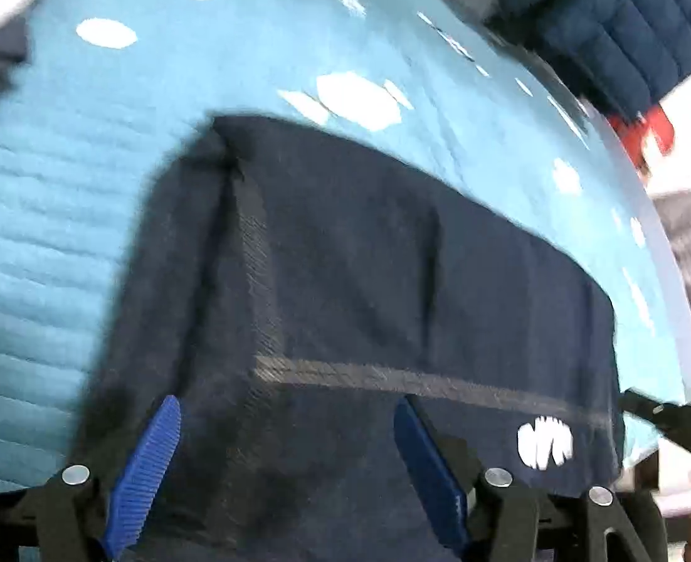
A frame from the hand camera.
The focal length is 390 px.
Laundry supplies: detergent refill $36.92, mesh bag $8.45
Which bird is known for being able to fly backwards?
The hummingbird
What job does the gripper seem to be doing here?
It seems to be handling or folding clothing.
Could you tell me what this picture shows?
A dark denim garment with visible seams lies on a light blue ribbed surface with white patches, with blue-padded gripper fingers in front of it.
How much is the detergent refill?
$36.92
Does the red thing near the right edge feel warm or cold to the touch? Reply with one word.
Unknown
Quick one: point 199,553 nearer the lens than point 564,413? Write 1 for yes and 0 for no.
1
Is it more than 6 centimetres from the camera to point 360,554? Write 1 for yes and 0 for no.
1
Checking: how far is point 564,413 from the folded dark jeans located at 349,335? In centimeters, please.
21.5
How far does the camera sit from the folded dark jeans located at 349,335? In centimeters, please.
18.6
